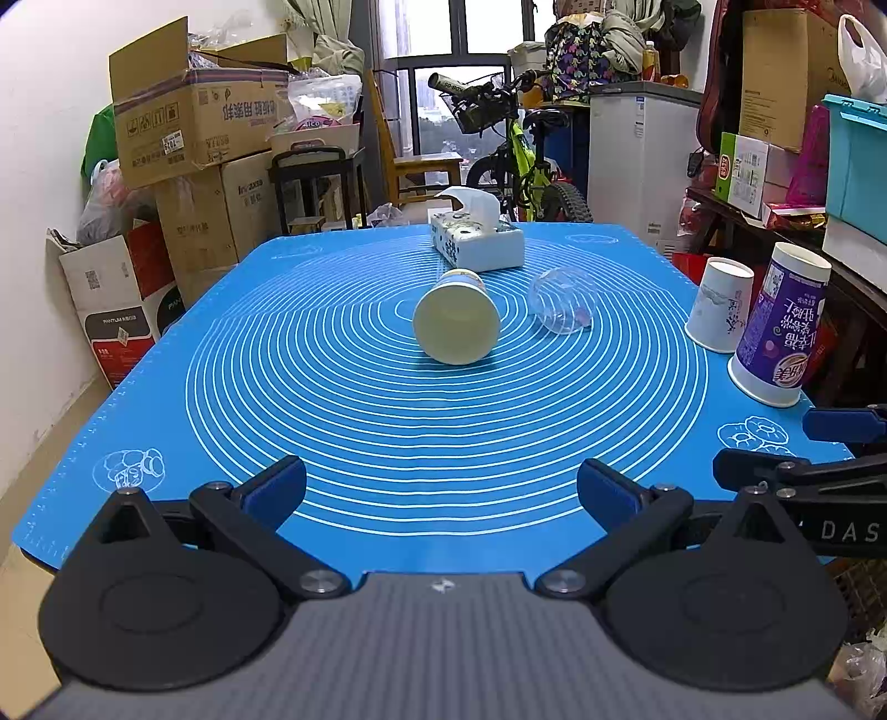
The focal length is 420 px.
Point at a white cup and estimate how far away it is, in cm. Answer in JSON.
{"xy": [719, 316], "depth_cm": 32.7}
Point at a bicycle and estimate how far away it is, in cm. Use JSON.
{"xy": [531, 191], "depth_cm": 110.1}
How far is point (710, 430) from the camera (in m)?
0.26
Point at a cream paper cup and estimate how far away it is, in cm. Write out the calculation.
Pixel: (454, 318)
Opposite edges: (435, 283), (475, 361)
Size in pixels = √((475 − 435)² + (361 − 283)²) = 88 px
Actual size ≈ 7.1 cm
Distance from the camera = focal length × actual size / size in pixels = 420 × 7.1 / 88 = 33.9 cm
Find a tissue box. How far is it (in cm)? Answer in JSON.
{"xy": [460, 238], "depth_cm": 48.1}
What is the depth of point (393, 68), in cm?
227.2
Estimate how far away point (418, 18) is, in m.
2.30
